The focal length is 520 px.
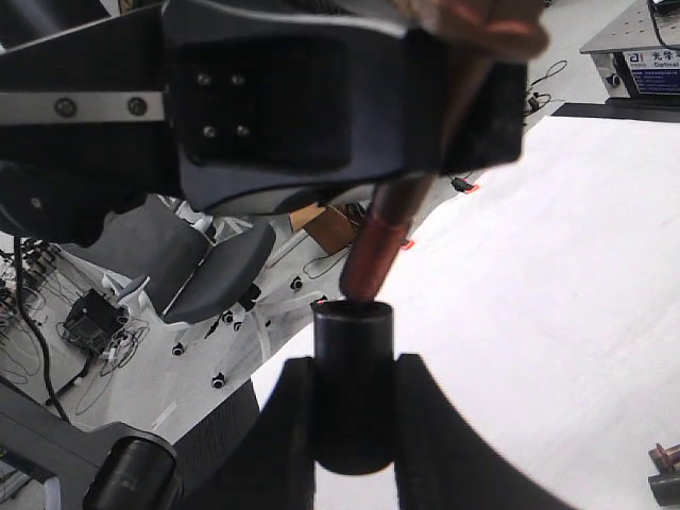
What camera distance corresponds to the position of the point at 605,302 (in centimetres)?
46.7

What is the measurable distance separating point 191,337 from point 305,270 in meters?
0.824

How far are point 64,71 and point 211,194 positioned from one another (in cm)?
4.4

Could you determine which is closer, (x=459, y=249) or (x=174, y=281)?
(x=459, y=249)

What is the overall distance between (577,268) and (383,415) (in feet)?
1.550

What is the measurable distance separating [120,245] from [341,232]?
1012 millimetres

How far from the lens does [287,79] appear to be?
102 millimetres

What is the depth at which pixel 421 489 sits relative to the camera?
72 mm

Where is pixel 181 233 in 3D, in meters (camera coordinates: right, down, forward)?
(-0.779, 0.011, 2.469)

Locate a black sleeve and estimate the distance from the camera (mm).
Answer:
(353, 324), 103 mm

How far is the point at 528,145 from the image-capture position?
76.0 centimetres

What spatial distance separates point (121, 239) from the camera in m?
2.253

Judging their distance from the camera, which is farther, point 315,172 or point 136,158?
point 136,158

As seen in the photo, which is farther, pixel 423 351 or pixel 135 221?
pixel 135 221

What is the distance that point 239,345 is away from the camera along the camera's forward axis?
2500mm

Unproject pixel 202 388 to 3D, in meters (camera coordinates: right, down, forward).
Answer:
(-0.665, 0.734, 2.427)

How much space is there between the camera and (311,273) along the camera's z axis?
2.634 metres

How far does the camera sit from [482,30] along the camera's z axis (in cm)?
8.4
